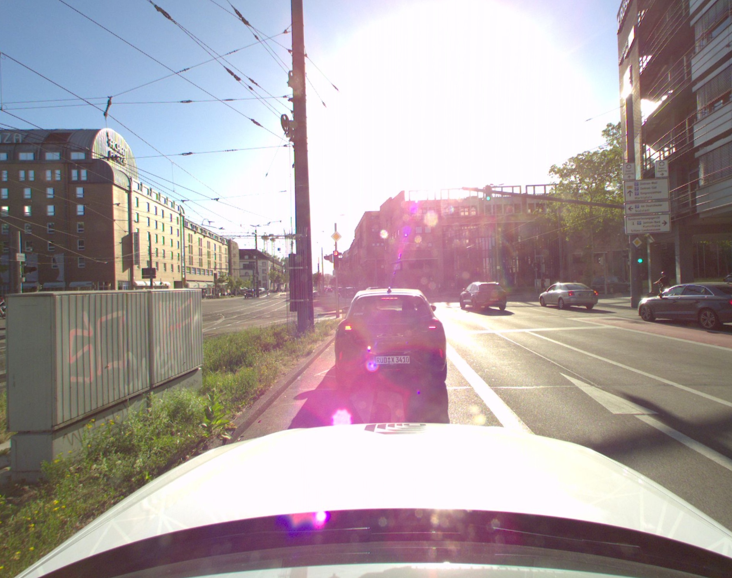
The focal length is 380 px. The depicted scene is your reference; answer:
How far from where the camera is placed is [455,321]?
565 inches

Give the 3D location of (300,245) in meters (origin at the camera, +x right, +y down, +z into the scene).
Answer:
(-1.87, -1.25, 11.02)

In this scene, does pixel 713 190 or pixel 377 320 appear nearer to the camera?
pixel 377 320

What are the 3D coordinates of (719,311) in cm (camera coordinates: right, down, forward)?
(1021, 66, 1019)

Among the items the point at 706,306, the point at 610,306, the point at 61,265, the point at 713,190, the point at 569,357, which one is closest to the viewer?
the point at 569,357

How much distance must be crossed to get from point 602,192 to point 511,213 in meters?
30.8

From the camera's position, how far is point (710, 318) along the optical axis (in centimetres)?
1051

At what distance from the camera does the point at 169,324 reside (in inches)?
184

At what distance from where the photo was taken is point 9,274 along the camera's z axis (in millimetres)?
57875

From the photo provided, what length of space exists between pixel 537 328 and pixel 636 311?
29.7ft

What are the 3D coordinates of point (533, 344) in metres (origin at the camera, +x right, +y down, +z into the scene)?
(4.03, 1.31, 8.75)

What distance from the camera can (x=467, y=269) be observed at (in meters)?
71.4

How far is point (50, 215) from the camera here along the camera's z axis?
2455 inches

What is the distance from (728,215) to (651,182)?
3.76 metres

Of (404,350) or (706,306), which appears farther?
(706,306)

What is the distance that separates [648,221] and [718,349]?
14611 millimetres

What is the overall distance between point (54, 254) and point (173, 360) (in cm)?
7424

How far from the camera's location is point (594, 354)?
7.47 m

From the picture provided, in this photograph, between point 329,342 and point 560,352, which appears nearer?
point 560,352

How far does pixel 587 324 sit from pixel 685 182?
16.1 metres

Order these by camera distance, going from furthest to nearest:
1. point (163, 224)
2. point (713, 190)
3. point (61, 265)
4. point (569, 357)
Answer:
point (163, 224) → point (61, 265) → point (713, 190) → point (569, 357)

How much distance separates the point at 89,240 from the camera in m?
62.4

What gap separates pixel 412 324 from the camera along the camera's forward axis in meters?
5.44
